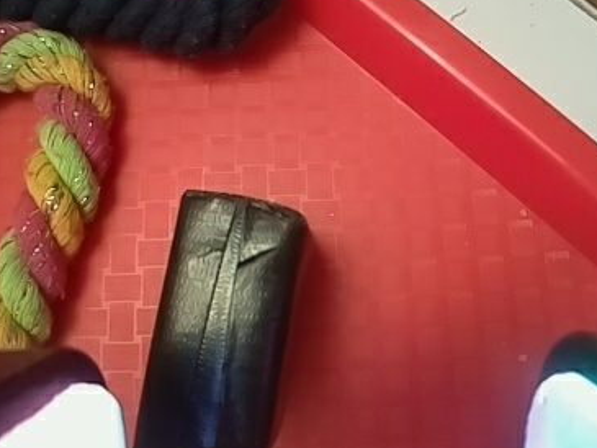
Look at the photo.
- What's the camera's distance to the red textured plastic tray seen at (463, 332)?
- 5.0 inches
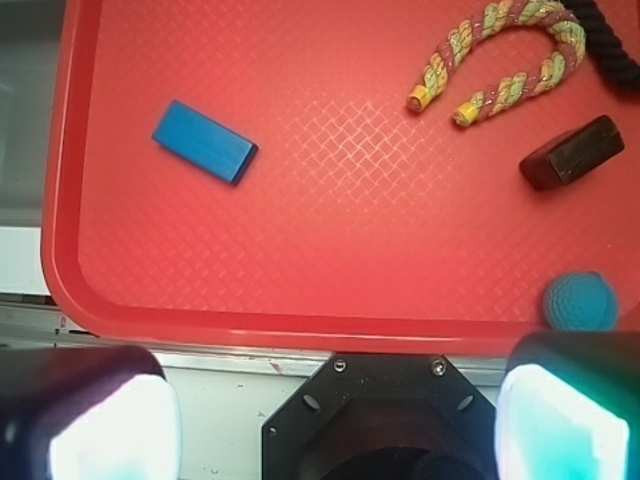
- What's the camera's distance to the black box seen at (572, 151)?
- 9.2 inches
